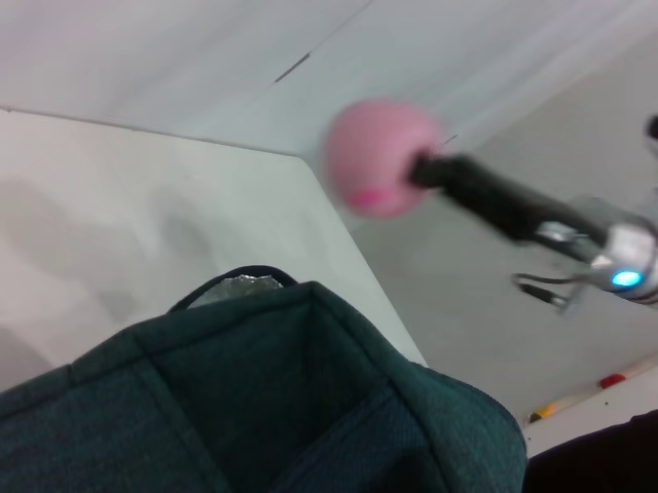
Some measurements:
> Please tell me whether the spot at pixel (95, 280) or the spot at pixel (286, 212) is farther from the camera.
The spot at pixel (286, 212)
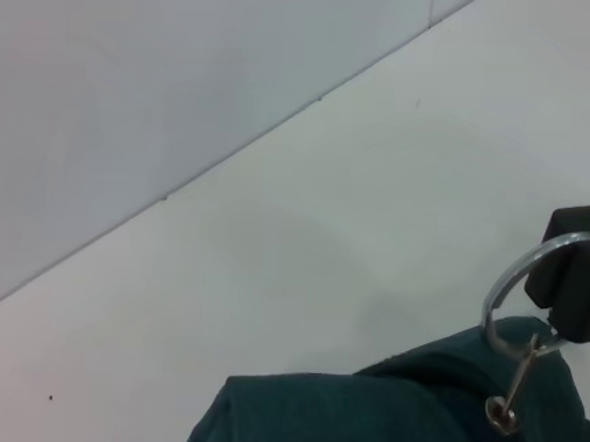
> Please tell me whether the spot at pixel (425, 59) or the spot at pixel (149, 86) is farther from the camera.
The spot at pixel (425, 59)
